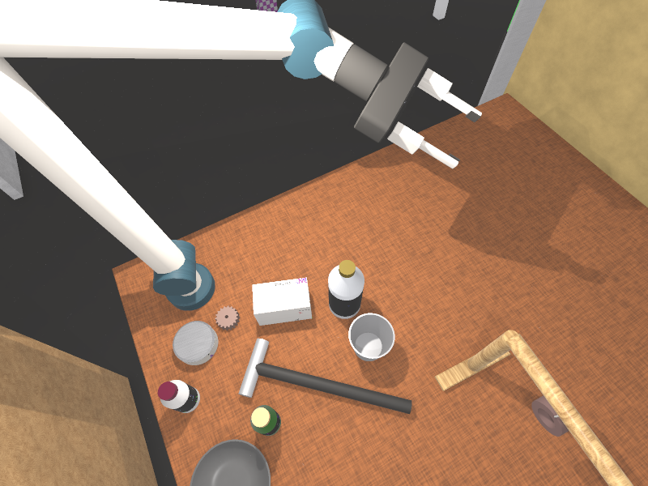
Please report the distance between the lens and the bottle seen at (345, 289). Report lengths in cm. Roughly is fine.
70cm
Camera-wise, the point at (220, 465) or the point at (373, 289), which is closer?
The point at (220, 465)
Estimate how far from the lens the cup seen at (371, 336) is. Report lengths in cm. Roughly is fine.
80cm
